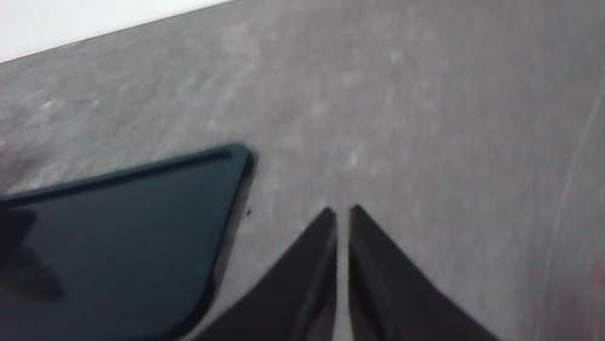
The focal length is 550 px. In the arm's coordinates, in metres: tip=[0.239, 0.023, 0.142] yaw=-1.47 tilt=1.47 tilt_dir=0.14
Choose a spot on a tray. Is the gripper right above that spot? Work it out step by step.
Tray: pixel (88, 255)
Going straight down, the gripper lands: below the picture
Error right in the picture: about -0.217 m
Error up in the picture: about 0.176 m
Picture right, in the arm's axes = (cos(yaw), sin(yaw)) = (cos(-1.47), sin(-1.47)) = (0.101, -0.995)
Picture up, in the arm's axes = (-sin(yaw), cos(yaw)) = (0.995, 0.101)
Move = error right * picture right + error up * picture up = -0.217 * (0.101, -0.995) + 0.176 * (0.995, 0.101) = (0.153, 0.234) m
New position = tip + move = (0.239, 0.023) + (0.153, 0.234) = (0.392, 0.257) m
Distance to move = sqrt(0.153^2 + 0.234^2) = 0.280 m
Lined up (within 0.02 m)? 0.280 >= 0.02, so no
